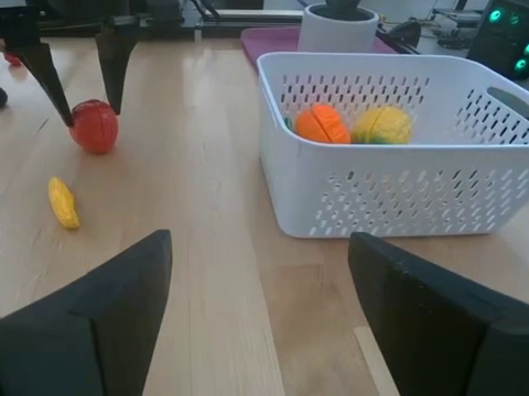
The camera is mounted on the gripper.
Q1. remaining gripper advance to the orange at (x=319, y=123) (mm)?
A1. Approximately 209 mm.

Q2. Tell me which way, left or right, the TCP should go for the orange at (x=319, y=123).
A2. Should be right.

